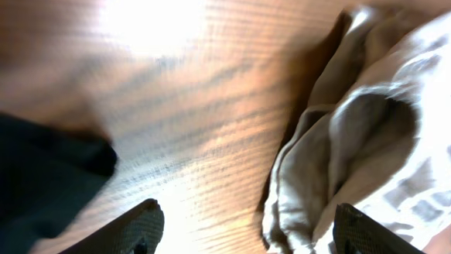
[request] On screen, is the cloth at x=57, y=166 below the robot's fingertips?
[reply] No.
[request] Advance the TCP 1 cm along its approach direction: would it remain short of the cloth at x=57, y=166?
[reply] Yes.
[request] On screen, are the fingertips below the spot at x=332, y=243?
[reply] No.
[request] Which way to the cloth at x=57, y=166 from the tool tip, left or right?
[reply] Left.
